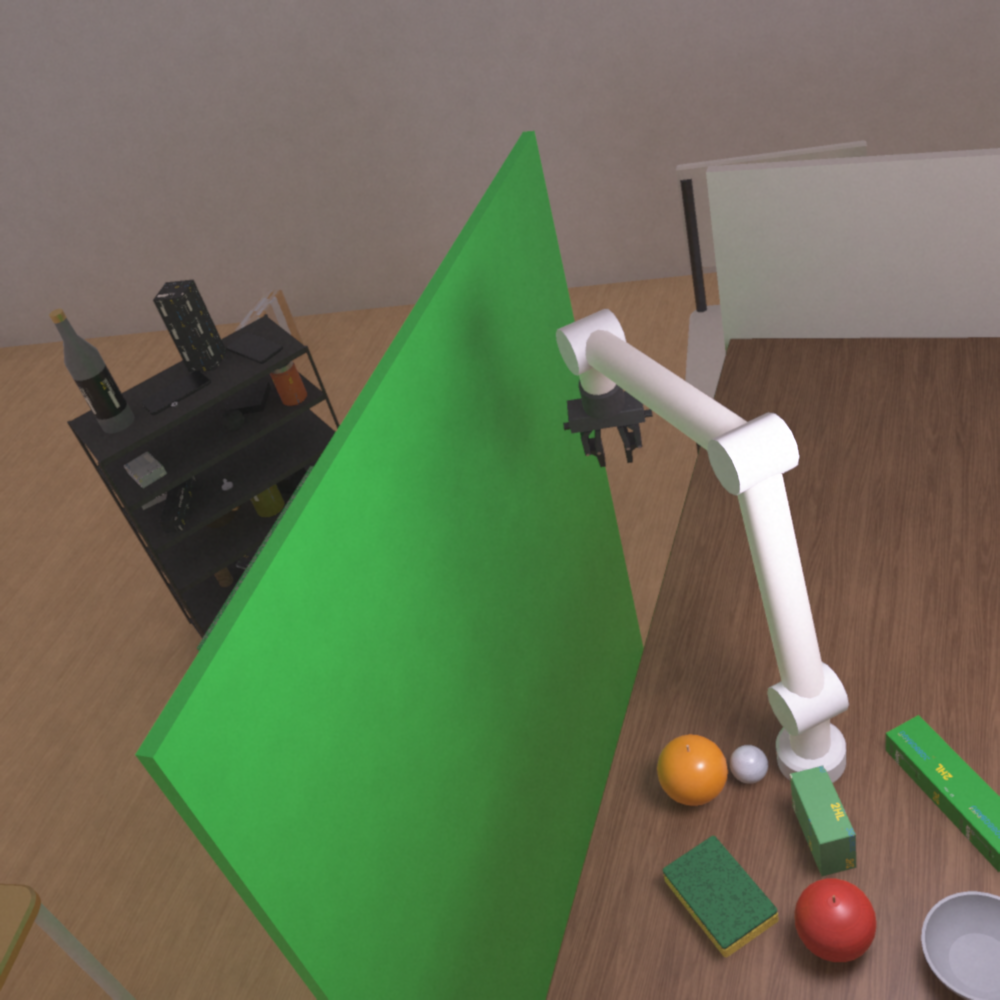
The distance between the lens and the spot at pixel (688, 715) is 1377 mm.
Measured from the camera, the spot at pixel (938, 735) is 1239 mm away.
From the camera's viewpoint, the closer of the ball at (748, 764) and the spot at pixel (834, 921) is the spot at pixel (834, 921).
The box at (823, 821) and the sponge at (720, 896) are 134 mm apart.
The distance between the camera and the sponge at (720, 896) comes out to 1170 mm.
distance from the spot at pixel (829, 944) to the ball at (748, 764) is roughly 228 mm
Measured from the camera, the box at (823, 821) is 1161 mm away.
The camera is separated from the spot at pixel (795, 727) by 1194 mm.
